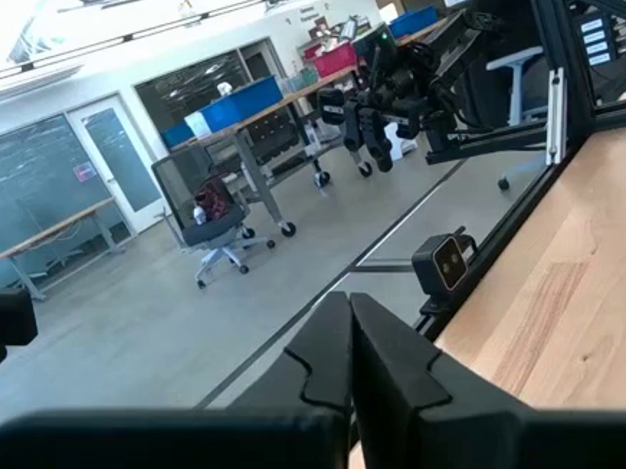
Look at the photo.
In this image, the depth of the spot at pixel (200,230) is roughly 3.30 metres.
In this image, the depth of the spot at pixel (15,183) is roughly 4.74 metres.
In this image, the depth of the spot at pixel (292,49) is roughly 5.71 metres.
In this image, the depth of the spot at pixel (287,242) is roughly 3.75 metres.
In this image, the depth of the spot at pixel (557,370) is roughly 0.33 metres.
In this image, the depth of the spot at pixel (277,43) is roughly 5.66 metres.
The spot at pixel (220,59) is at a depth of 5.53 metres.
